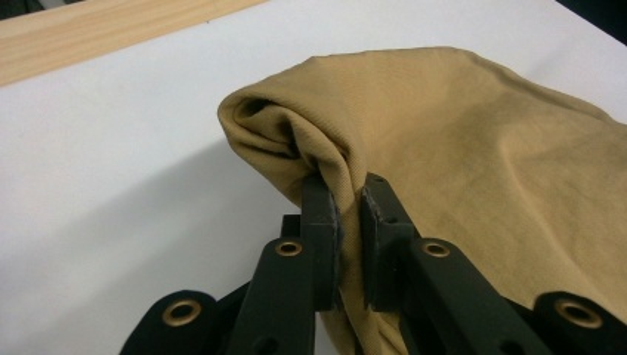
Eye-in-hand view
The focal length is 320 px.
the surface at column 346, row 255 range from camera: 8.4cm
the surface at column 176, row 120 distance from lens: 21.6cm
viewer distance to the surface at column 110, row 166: 19.2cm
